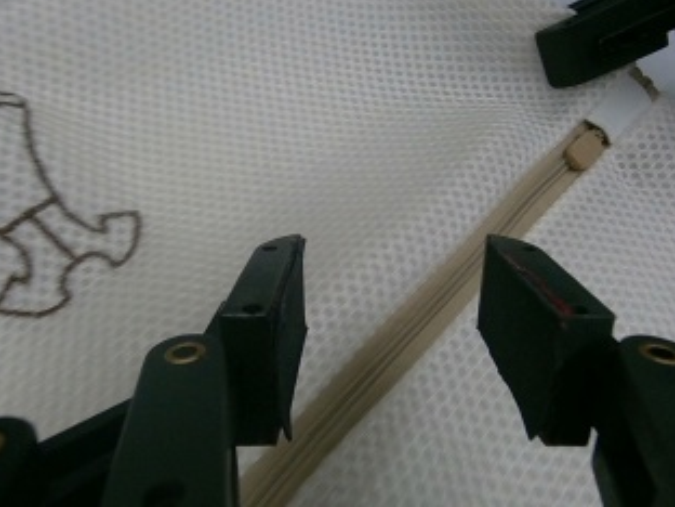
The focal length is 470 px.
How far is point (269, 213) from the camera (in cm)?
17.3
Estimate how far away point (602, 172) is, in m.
0.19
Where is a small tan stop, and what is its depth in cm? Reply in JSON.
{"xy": [585, 150], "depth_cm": 19.3}
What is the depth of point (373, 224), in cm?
16.6
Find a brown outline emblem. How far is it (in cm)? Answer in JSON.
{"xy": [20, 219], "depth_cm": 14.8}
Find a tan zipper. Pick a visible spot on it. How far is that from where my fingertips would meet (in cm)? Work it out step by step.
Where the fingertips would meet: pixel (388, 278), depth ~ 11.4 cm
Tan zipper: pixel (431, 321), depth ~ 14.8 cm
Forward = object depth - fingertip depth = 14.8 - 11.4 = 3.4 cm
Right of the fingertips ~ 1.7 cm
Down from the fingertips ~ 1.6 cm
Straight-line distance = sqrt(forward**2 + right**2 + down**2) = sqrt(3.4**2 + 1.7**2 + 1.6**2) = 4.1 cm
